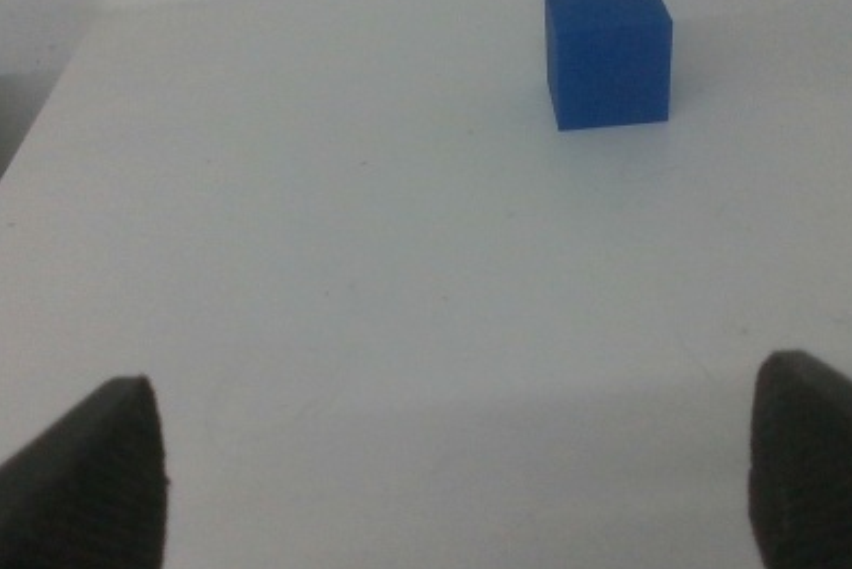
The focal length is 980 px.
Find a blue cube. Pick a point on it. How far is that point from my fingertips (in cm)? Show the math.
Where the fingertips would meet: pixel (473, 426), depth ≈ 11.9 cm
Blue cube: pixel (608, 16), depth ≈ 42.6 cm
Ahead = object depth - fingertip depth = 42.6 - 11.9 = 30.7 cm
Right of the fingertips ≈ 6.8 cm
Down from the fingertips ≈ -10.5 cm
Total distance = √(ahead² + right² + down²) = √(30.7² + 6.8² + (-10.5)²) = 33.2 cm
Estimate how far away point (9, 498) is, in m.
0.087
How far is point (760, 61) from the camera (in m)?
0.484
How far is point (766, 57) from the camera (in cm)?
48.7
